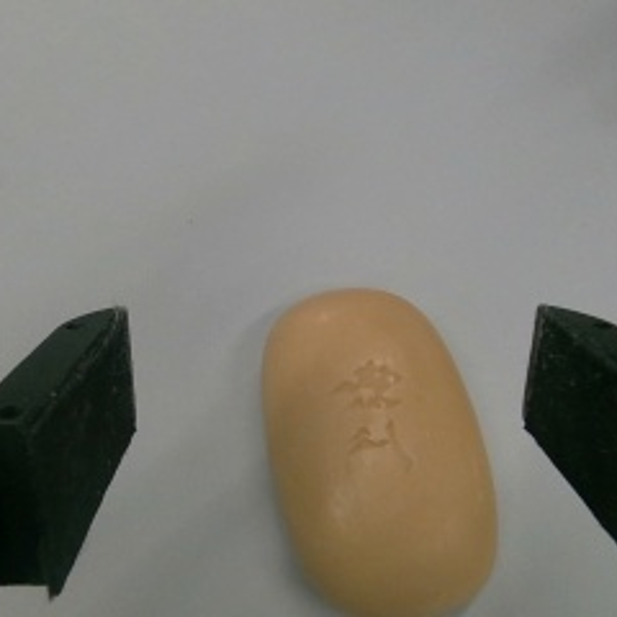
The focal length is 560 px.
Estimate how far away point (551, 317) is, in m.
0.091
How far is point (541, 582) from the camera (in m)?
0.149
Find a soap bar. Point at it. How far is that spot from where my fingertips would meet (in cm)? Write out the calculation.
Where the fingertips would meet: pixel (320, 345), depth ≈ 11.4 cm
Soap bar: pixel (374, 433), depth ≈ 14.3 cm
Ahead = object depth - fingertip depth = 14.3 - 11.4 = 2.9 cm
Right of the fingertips ≈ 1.6 cm
Down from the fingertips ≈ 2.4 cm
Distance = √(ahead² + right² + down²) = √(2.9² + 1.6² + 2.4²) = 4.1 cm
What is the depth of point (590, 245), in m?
0.205
